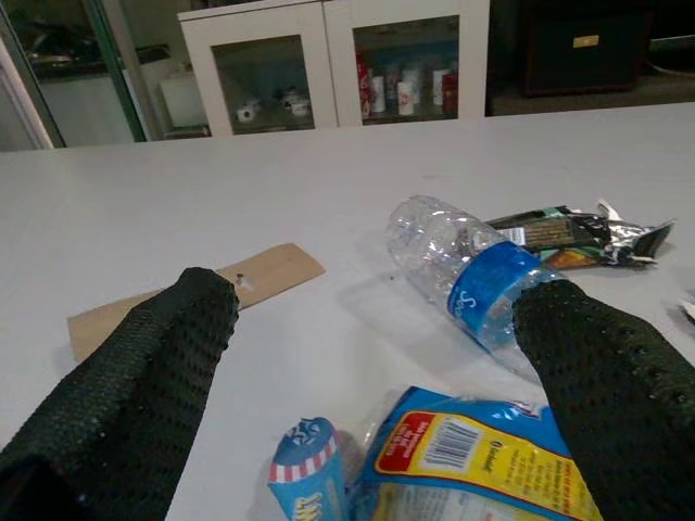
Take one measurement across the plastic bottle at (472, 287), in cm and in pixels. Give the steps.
Real span ≈ 4.8 cm
Opposite edges: (453, 316), (507, 238)
Apparent span = √((507 − 453)² + (316 − 238)²) = 95 px
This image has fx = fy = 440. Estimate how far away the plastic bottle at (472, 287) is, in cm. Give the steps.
Distance = focal length × real span ÷ apparent span = 440 × 4.8 ÷ 95 = 22.2 cm
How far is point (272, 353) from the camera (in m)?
0.242
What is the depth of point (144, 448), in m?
0.063
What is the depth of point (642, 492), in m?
0.064
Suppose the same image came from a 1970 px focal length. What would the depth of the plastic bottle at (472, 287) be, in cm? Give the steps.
Distance = focal length × real span ÷ apparent span = 1970 × 4.8 ÷ 95 = 99.5 cm
